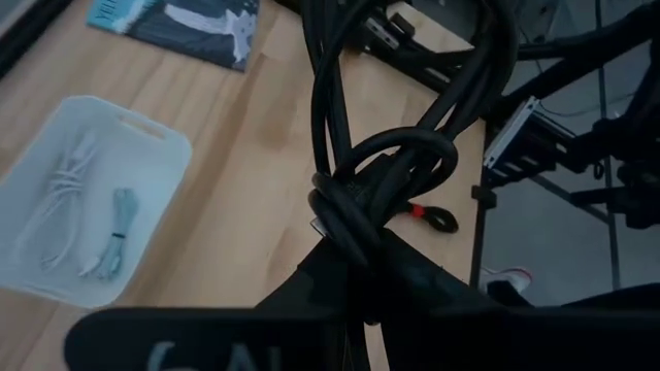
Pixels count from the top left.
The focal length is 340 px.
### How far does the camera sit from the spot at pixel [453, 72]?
The distance between the lens and the spot at pixel [453, 72] is 66.6 cm.

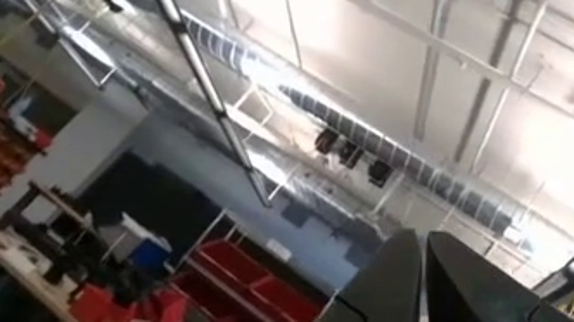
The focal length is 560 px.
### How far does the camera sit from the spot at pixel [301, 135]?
The distance between the lens and the spot at pixel [301, 135] is 522.3 cm.

